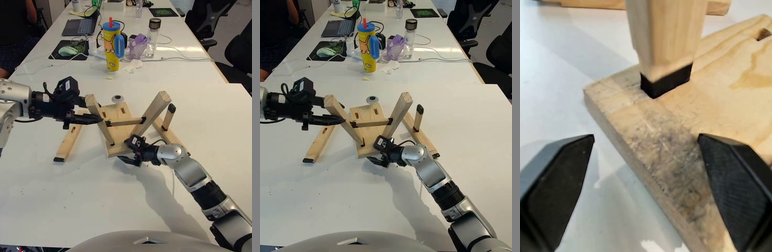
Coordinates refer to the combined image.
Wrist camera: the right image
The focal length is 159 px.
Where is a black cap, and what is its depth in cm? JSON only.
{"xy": [666, 78], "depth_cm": 10.9}
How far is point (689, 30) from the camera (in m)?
0.087
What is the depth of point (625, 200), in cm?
10.0
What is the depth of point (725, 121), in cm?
10.8
